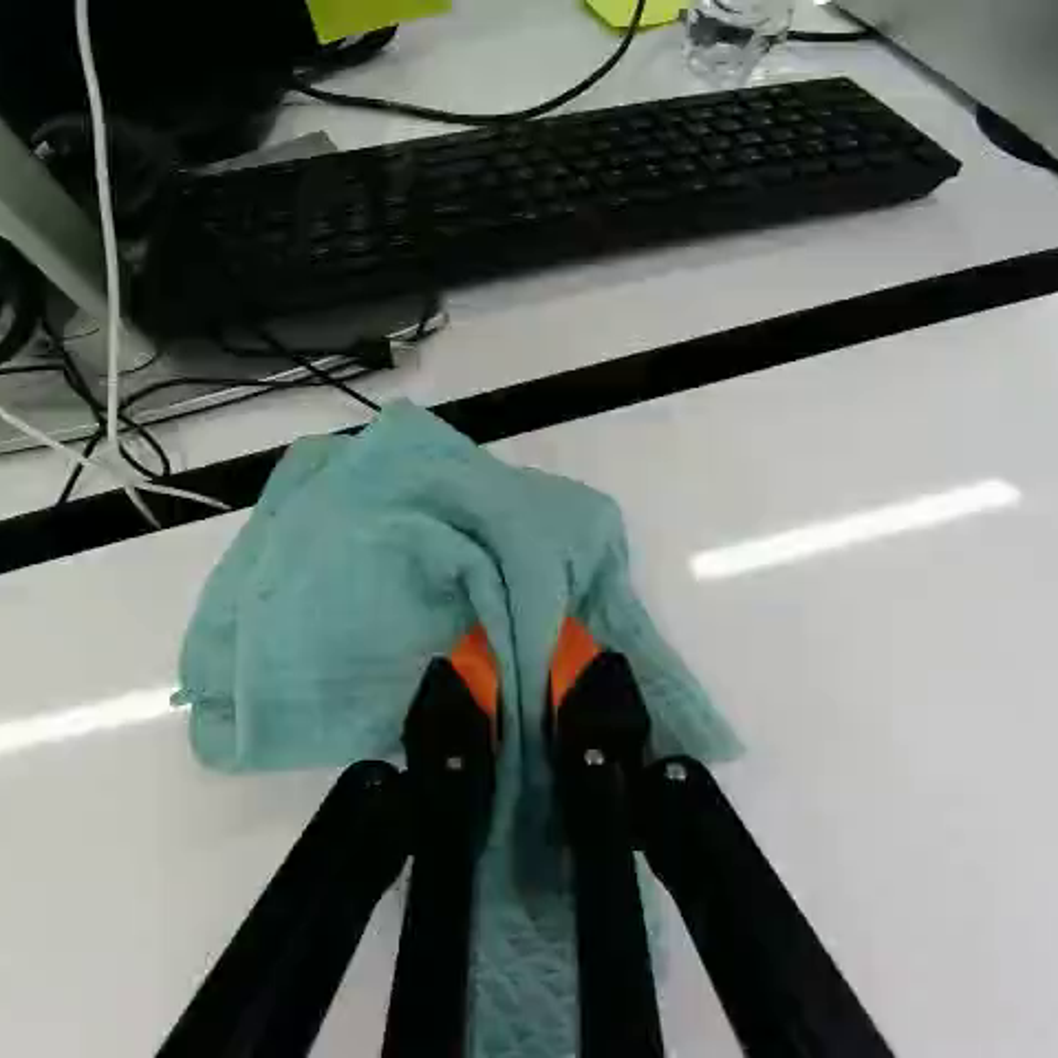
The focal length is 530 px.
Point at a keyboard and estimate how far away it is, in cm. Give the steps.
Pixel: (549, 188)
Edge pixels: (148, 260), (928, 138)
Size in the image = sqrt((928 - 148)^2 + (260 - 138)^2) = 789 px
True size ≈ 42.9 cm
Distance from the camera = focal length * true size / size in the image = 530 * 42.9 / 789 = 28.8 cm
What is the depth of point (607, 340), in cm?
27.4
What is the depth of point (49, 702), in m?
0.218
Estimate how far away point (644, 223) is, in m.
0.276
